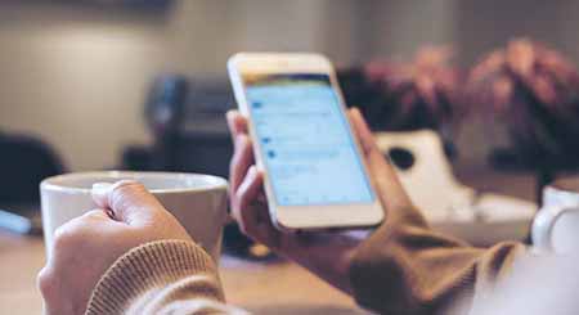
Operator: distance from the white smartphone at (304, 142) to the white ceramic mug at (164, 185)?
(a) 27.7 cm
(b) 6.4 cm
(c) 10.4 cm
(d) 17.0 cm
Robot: (c) 10.4 cm
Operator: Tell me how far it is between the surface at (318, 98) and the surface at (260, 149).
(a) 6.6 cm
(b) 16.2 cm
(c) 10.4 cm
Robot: (a) 6.6 cm
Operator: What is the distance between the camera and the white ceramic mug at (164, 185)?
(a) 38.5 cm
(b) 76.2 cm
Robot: (b) 76.2 cm
